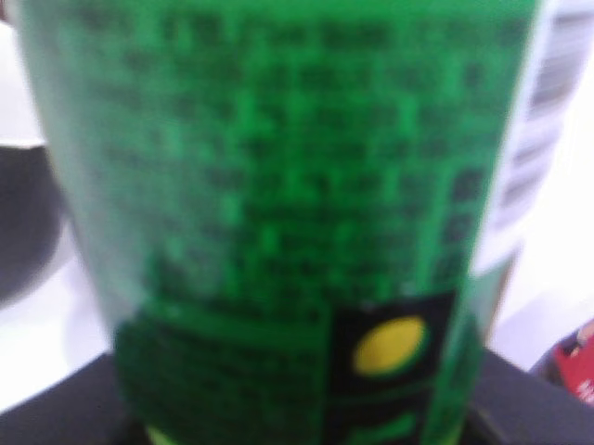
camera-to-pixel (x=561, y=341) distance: 18.2cm
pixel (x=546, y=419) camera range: 6.2cm
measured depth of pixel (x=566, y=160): 24.2cm
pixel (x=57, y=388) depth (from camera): 6.7cm
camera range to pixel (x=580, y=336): 17.6cm
